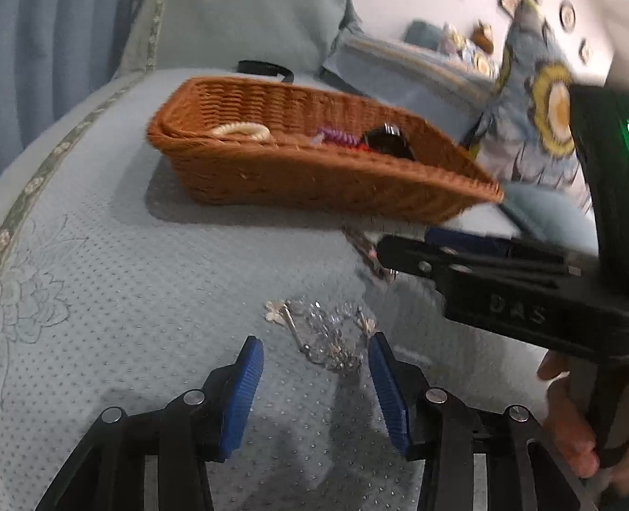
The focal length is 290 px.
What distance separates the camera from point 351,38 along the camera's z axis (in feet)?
2.76

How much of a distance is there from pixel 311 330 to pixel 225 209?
111 millimetres

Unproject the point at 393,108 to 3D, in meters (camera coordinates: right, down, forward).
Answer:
(0.100, -0.189, 0.324)

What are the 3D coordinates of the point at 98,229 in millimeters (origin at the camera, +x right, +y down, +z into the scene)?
(-151, -21, 159)

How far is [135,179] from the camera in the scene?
206 millimetres

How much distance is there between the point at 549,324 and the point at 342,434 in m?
0.10

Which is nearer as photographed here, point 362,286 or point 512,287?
point 512,287

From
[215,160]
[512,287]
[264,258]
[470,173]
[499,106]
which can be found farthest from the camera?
[499,106]

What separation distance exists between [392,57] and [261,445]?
2.887ft

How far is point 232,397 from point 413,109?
2.200ft

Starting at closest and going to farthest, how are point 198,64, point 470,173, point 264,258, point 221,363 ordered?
point 221,363 < point 264,258 < point 470,173 < point 198,64

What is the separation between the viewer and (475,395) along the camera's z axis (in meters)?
0.14

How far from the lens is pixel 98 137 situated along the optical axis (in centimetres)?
25.9

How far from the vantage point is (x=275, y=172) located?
6.80 inches

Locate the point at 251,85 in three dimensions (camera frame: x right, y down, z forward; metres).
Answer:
(-0.069, -0.188, 0.272)

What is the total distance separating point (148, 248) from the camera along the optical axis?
0.521ft

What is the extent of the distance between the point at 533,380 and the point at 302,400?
0.562 feet

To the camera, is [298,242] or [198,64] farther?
[198,64]

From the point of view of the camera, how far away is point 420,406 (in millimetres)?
71

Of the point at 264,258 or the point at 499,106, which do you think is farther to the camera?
the point at 499,106

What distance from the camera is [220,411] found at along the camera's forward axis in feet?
0.22

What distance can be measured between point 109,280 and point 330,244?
0.480 feet

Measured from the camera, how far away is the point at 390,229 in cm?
23.2
